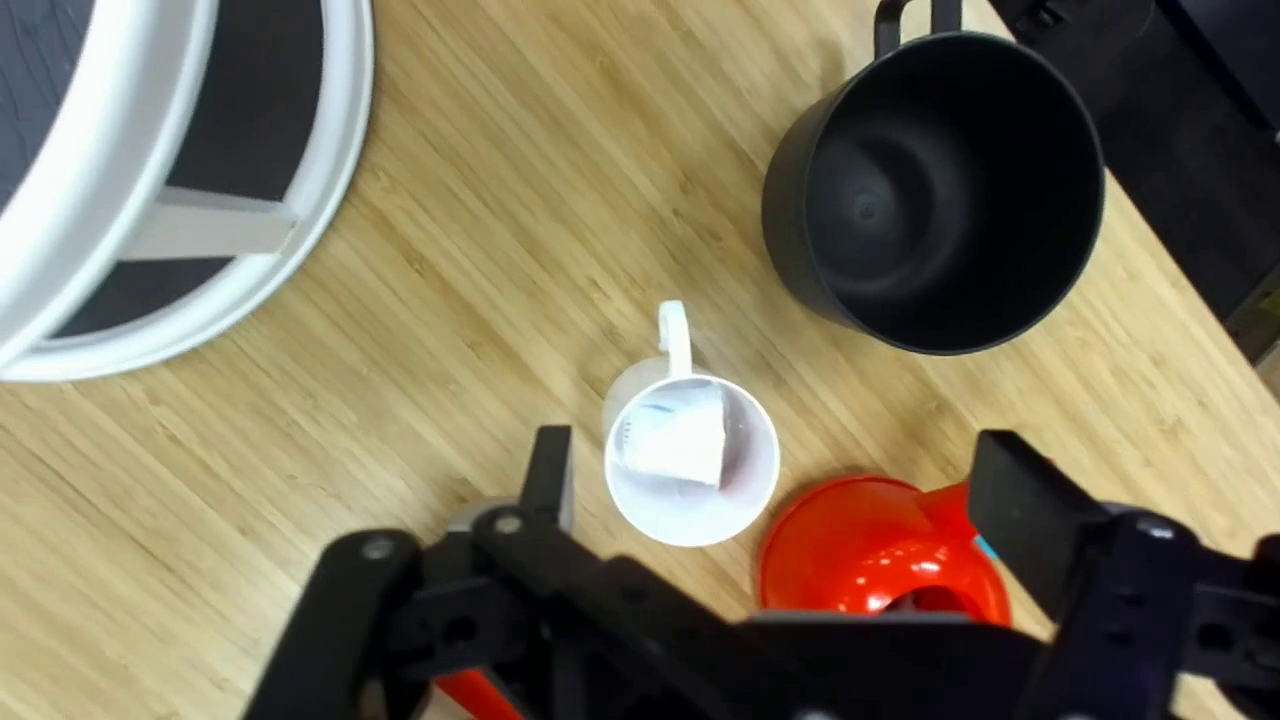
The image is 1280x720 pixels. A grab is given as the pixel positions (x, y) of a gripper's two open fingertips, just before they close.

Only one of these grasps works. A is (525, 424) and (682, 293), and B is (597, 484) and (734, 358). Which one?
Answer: B

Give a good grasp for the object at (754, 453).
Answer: [[586, 472], [739, 360]]

